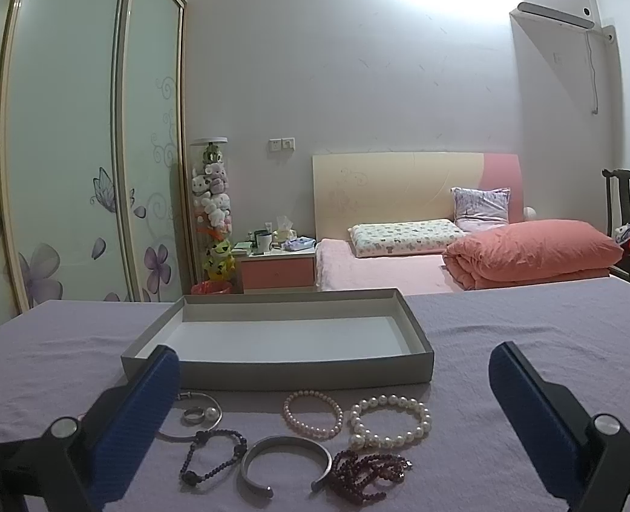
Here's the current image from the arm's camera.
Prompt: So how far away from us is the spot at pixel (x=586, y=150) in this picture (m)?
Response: around 2.267 m

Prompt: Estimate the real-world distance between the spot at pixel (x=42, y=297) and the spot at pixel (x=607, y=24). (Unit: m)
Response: around 4.062 m

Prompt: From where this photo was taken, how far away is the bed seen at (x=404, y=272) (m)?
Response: around 1.677 m

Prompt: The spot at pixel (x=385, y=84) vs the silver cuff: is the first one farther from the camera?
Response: yes

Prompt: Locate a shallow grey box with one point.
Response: (x=277, y=370)

